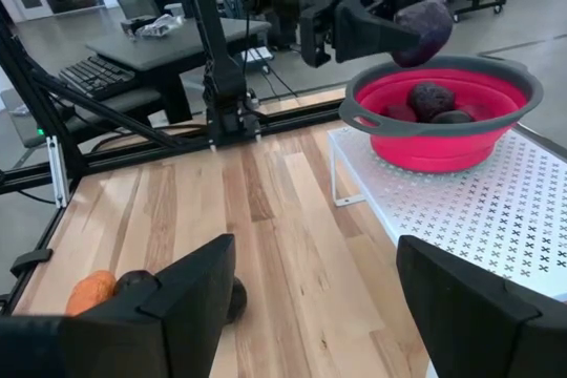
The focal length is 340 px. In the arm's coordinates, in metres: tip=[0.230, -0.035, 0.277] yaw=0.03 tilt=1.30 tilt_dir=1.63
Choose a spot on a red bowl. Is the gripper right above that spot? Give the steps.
Red bowl: pixel (442, 147)
Where the gripper would land: below the picture
Offset right in the picture ≈ 0.134 m
Offset up in the picture ≈ 0.219 m
Picture right, in the arm's axes = (cos(yaw), sin(yaw)) = (cos(0.03), sin(0.03)) = (1.000, 0.030)
Picture up, in the arm's axes = (-sin(yaw), cos(yaw)) = (-0.030, 1.000)
Move = offset right · picture right + offset up · picture up = 0.134 · (1.000, 0.030) + 0.219 · (-0.030, 1.000) = (0.127, 0.223) m
Goal = tip + move = (0.230, -0.035) + (0.127, 0.223) = (0.357, 0.188) m
Distance to move = √(0.127² + 0.223²) = 0.257 m
Lined up (within 0.02 m)? 0.257 ≥ 0.02, so no
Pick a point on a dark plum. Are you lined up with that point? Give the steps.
Dark plum: pixel (423, 29)
Where the gripper would land: below the picture
Offset right in the picture ≈ 0.126 m
Offset up in the picture ≈ 0.282 m
Picture right, in the arm's axes = (cos(yaw), sin(yaw)) = (cos(0.03), sin(0.03)) = (1.000, 0.030)
Picture up, in the arm's axes = (-sin(yaw), cos(yaw)) = (-0.030, 1.000)
Move = offset right · picture right + offset up · picture up = 0.126 · (1.000, 0.030) + 0.282 · (-0.030, 1.000) = (0.118, 0.286) m
Goal = tip + move = (0.230, -0.035) + (0.118, 0.286) = (0.348, 0.251) m
Distance to move = √(0.118² + 0.286²) = 0.309 m
Lined up (within 0.02 m)? 0.309 ≥ 0.02, so no
